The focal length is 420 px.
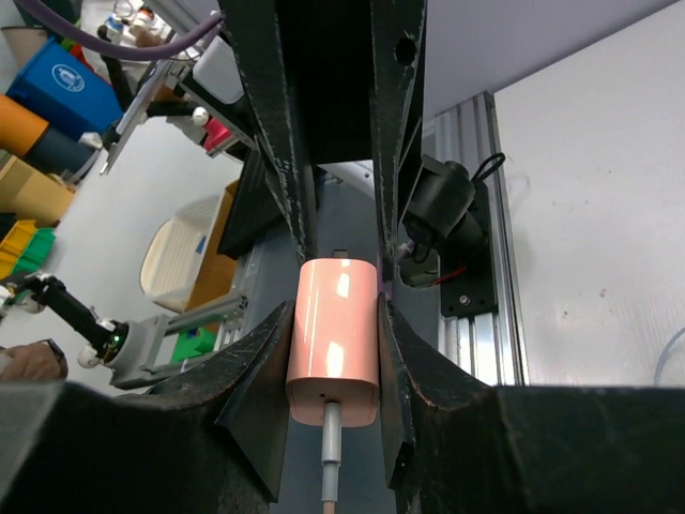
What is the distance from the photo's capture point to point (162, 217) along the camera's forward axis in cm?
154.3

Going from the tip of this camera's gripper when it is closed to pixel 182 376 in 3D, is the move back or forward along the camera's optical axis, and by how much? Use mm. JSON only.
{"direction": "back", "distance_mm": 66}

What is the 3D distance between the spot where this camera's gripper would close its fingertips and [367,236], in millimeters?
556

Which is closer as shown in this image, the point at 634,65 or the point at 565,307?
the point at 565,307

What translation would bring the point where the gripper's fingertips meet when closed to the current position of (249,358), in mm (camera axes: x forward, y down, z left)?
(-57, 4, 17)

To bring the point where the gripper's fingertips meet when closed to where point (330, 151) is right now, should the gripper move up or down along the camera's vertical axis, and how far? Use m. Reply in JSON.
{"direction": "up", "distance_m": 0.068}

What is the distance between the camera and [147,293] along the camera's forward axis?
50.63 inches

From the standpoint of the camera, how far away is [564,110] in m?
0.571

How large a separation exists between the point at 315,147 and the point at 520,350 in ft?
1.158

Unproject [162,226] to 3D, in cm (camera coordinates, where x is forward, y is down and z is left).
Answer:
(143.7, -9.7, 64.7)

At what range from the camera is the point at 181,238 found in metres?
1.418

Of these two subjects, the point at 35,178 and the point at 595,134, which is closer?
the point at 595,134

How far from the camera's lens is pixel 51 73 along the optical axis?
218.0cm

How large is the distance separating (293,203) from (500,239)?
431 millimetres

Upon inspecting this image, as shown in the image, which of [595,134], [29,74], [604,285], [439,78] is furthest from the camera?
[29,74]

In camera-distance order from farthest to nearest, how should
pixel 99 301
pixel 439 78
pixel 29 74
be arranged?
pixel 29 74, pixel 99 301, pixel 439 78

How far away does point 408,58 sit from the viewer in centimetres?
15.0

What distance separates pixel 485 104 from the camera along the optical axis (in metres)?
0.676

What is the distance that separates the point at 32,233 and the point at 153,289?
4.007 ft

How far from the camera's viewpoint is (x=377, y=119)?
0.504 ft

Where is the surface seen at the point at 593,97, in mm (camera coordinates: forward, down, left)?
(551, -208, -322)

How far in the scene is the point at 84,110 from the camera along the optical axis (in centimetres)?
227.7

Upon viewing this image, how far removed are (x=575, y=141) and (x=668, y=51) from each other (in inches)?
5.87

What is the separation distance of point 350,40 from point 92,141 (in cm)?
263.4

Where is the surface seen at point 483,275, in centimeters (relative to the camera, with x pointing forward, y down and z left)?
(51.4, 2.6, -16.2)

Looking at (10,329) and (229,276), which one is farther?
(10,329)

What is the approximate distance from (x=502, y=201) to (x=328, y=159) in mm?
415
